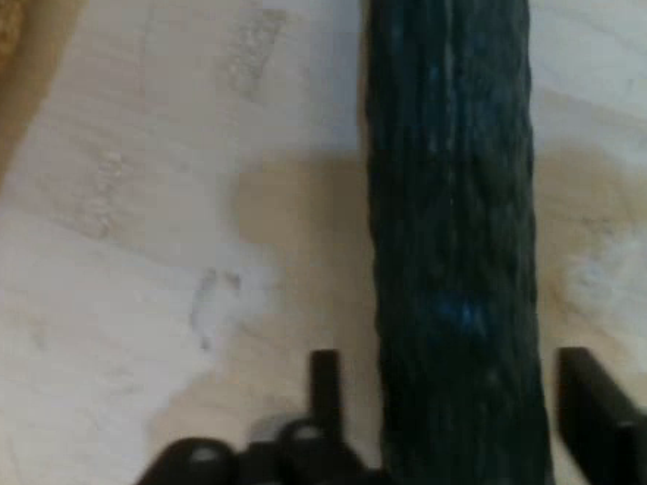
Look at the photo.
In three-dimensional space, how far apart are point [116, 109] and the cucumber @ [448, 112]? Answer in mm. Approximately 99 millimeters
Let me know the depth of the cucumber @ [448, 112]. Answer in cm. Approximately 17.8 centimeters
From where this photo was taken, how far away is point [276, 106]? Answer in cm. Approximately 22.9 centimeters
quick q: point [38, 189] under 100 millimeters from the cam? No
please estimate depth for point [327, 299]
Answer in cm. Approximately 22.9 centimeters
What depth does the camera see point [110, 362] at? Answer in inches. Approximately 9.4 inches
